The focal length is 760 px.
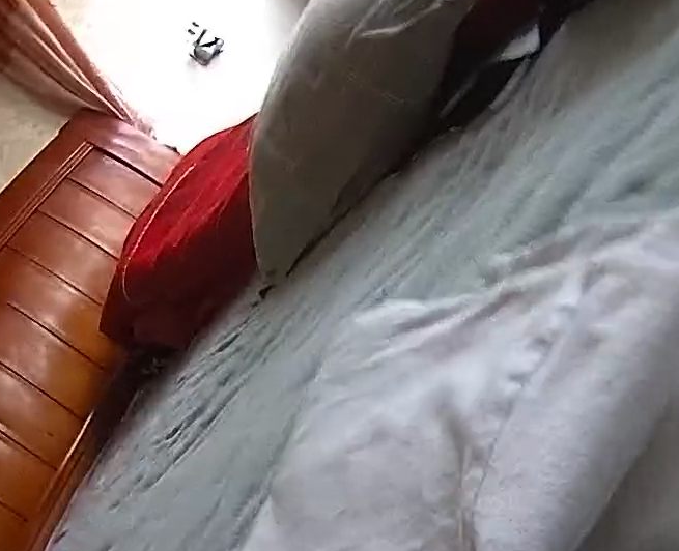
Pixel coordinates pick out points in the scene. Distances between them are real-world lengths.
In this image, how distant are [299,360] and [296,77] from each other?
0.457 metres

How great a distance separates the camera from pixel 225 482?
1.664 feet

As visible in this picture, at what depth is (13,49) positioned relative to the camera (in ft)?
6.245

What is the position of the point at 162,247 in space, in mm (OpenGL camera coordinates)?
(-311, 57, -1335)

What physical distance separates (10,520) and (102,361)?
40.4 cm

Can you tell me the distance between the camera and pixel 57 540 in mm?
1250

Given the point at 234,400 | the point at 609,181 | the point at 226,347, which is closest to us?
the point at 609,181

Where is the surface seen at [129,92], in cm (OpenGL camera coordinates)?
(-62.7, 54.7, -217.9)

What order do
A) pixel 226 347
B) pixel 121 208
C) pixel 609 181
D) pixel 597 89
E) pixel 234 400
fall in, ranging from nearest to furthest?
pixel 609 181 < pixel 597 89 < pixel 234 400 < pixel 226 347 < pixel 121 208

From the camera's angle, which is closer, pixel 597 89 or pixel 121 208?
pixel 597 89

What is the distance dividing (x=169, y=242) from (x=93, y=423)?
1.635 feet

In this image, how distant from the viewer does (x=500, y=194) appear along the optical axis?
0.417 metres

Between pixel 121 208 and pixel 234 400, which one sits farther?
pixel 121 208

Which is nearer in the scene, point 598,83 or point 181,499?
point 598,83

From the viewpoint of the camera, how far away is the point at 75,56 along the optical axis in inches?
76.39

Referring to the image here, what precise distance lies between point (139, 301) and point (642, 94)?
115.4cm

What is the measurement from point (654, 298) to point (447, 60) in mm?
658

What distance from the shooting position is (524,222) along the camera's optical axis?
349 millimetres

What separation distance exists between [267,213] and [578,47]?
1.612ft

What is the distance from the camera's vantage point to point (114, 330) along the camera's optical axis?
1.519 m

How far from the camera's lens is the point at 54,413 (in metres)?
1.534

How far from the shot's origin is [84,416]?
156.2 centimetres

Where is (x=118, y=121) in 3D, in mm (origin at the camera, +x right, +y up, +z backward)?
(-602, 426, -2008)
